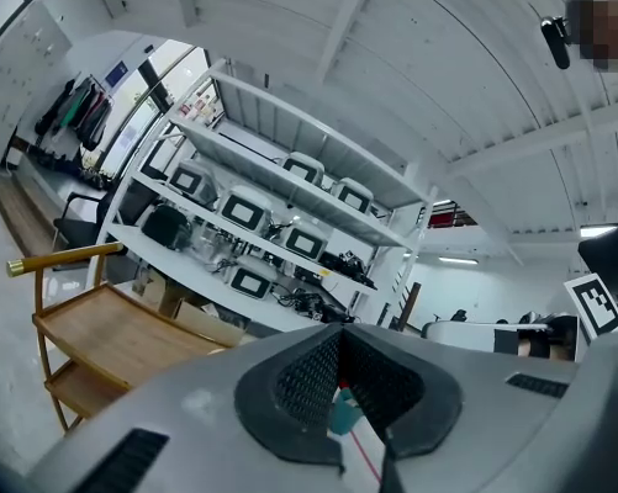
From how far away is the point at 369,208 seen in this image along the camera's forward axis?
1282 millimetres

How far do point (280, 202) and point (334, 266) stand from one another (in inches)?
30.11

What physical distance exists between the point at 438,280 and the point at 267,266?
529.5 centimetres

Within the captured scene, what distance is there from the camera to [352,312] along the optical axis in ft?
5.733

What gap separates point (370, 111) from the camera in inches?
66.73

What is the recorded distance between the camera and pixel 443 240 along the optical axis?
3.866m

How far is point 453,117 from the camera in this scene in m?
1.292

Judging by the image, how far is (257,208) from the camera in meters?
1.140

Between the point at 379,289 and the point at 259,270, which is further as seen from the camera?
the point at 379,289

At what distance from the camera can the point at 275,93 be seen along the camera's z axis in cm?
413.0

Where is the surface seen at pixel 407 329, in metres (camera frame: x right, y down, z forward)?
(2.582, 2.304, 4.390)

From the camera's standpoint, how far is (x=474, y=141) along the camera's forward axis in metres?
1.366

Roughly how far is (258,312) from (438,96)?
237.1 cm

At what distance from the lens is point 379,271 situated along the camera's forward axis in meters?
1.680

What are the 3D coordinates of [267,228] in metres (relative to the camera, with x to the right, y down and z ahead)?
(-0.284, -0.119, 1.259)

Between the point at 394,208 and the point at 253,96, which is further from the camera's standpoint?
the point at 394,208

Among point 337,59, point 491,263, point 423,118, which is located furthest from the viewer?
point 491,263

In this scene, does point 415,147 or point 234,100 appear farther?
point 415,147

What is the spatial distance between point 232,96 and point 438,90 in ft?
5.958

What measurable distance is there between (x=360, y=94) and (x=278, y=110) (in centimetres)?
119.5

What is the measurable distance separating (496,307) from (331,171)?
181.79 inches

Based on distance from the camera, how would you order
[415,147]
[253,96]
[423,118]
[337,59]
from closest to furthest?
[253,96], [337,59], [423,118], [415,147]

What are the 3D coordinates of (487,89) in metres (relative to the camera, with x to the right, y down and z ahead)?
(1.453, -1.329, 0.809)
